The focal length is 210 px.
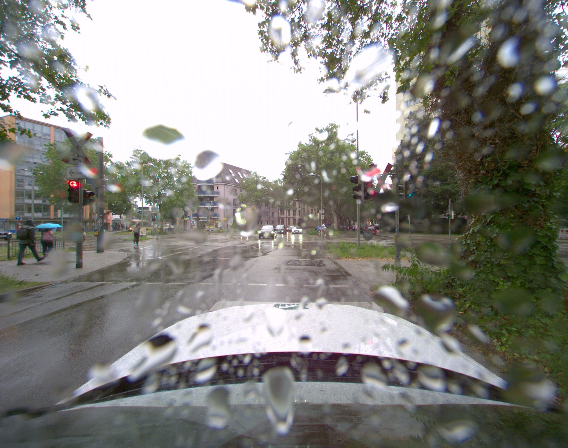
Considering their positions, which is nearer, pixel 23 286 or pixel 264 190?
pixel 23 286

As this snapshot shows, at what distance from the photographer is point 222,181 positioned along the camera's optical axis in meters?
53.4

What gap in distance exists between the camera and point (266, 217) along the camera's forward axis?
223ft

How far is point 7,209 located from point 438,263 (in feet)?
231

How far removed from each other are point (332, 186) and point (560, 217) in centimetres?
3321

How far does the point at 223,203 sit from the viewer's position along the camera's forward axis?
2109 inches

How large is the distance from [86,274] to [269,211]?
205 ft

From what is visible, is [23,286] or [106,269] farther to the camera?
[106,269]

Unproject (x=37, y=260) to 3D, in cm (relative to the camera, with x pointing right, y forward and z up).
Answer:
(-1066, 906, -159)

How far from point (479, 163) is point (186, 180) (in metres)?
43.6

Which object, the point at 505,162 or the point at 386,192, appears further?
the point at 505,162

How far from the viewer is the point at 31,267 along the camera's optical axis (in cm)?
818

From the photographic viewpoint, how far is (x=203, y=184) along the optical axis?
5268 cm

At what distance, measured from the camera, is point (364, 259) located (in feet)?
29.2

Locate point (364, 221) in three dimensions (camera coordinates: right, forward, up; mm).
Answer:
(2621, 7236, 29)

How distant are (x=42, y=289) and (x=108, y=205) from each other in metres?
3.88

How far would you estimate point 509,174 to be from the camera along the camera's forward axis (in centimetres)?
2593

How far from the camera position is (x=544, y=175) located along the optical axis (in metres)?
22.4

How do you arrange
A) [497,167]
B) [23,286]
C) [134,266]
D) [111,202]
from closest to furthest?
1. [23,286]
2. [111,202]
3. [134,266]
4. [497,167]

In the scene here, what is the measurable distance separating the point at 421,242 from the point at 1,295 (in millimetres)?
10329

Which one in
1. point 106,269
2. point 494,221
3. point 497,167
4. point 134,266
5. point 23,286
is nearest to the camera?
point 23,286

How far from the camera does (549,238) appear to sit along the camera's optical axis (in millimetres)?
21245

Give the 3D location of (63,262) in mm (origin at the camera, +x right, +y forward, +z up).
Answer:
(-9633, 9113, -1680)
